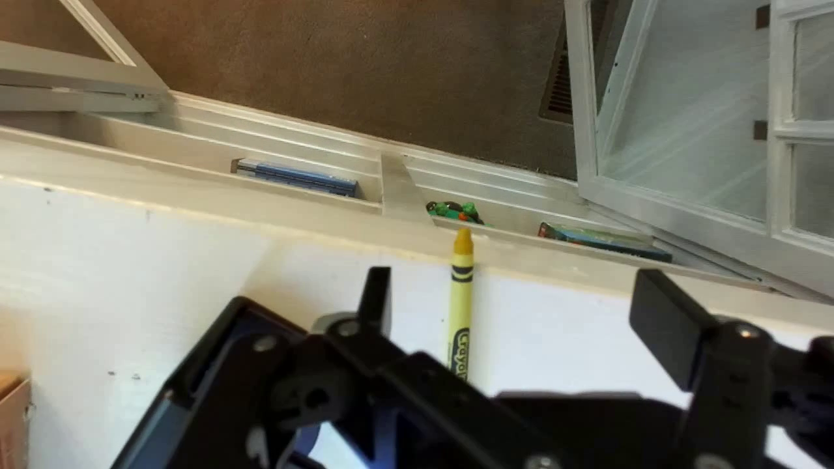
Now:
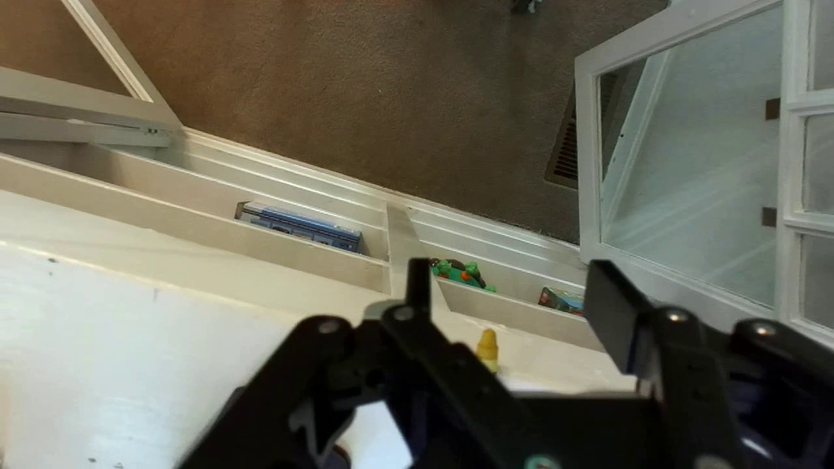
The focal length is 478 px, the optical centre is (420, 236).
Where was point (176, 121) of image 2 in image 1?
[162, 84]
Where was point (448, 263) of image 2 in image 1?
[445, 205]
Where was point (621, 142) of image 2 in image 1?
[615, 72]
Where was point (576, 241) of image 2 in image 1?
[573, 177]
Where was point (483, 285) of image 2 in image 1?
[481, 223]
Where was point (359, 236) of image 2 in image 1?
[355, 184]
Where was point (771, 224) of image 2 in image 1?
[762, 137]
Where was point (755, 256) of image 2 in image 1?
[749, 173]
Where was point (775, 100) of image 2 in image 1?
[765, 7]
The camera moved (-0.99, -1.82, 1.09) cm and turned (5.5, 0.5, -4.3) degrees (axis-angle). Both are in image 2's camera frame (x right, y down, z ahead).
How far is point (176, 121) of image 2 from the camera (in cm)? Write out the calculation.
Same point in image 1: (162, 84)
Lens distortion: small
With the camera's turn undone = (162, 84) rotated by (-5.5, -0.5, 4.3) degrees = (174, 114)
Parallax in y = 114 − 121 = -7 px, too small to triangulate
Depth ≈ 105.2 cm
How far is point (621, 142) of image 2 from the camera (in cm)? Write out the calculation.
Same point in image 1: (615, 72)
Lens distortion: small
With the camera's turn undone = (615, 72) rotated by (-5.5, -0.5, 4.3) degrees = (615, 137)
Parallax in x = 615 − 621 = -6 px, too small to triangulate
Depth ≈ 121.1 cm
